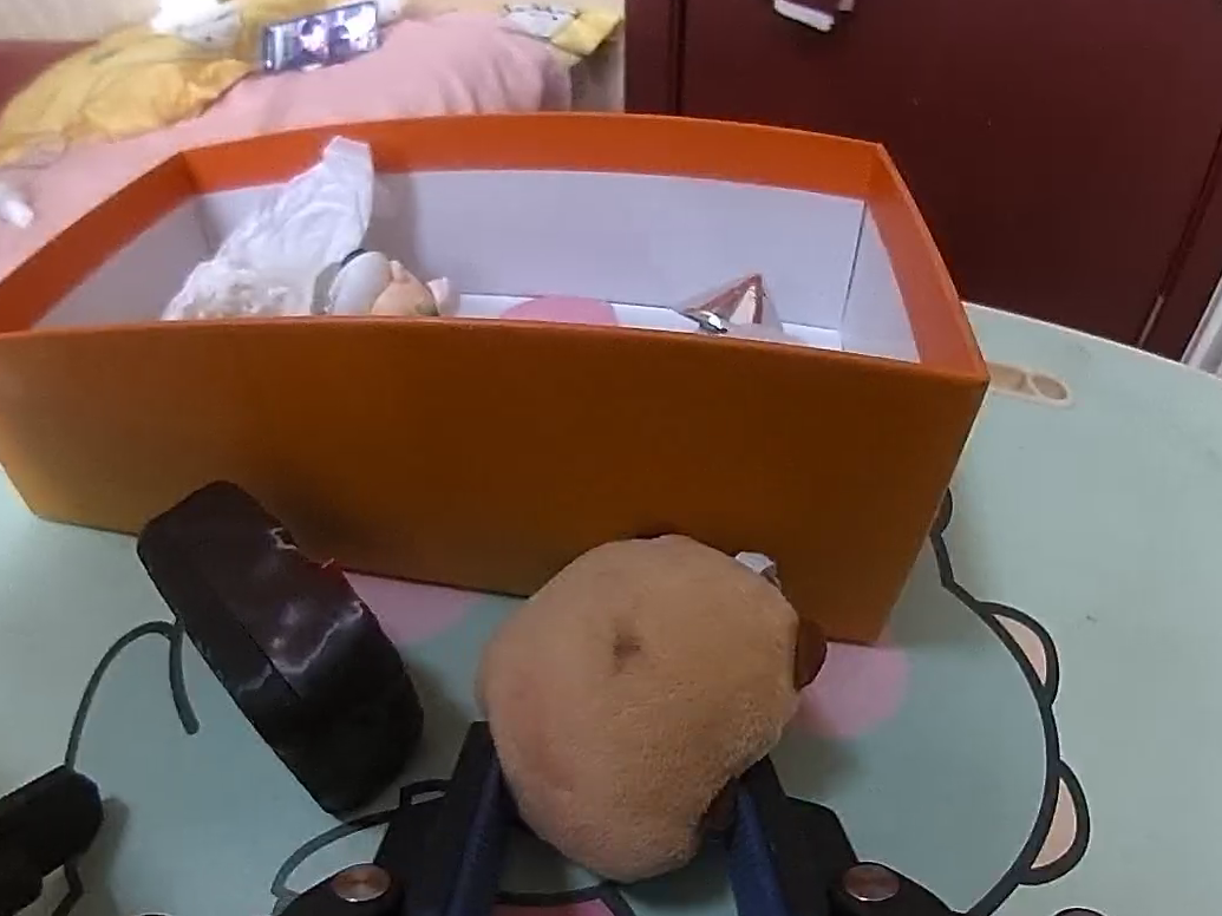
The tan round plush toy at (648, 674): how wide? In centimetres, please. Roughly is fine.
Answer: It measures about 4 cm.
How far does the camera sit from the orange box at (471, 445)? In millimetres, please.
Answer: Looks like 121 mm.
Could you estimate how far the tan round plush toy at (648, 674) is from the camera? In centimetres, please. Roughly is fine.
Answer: Depth: 10 cm.
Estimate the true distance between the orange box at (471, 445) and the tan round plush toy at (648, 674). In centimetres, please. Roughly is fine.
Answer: roughly 5 cm
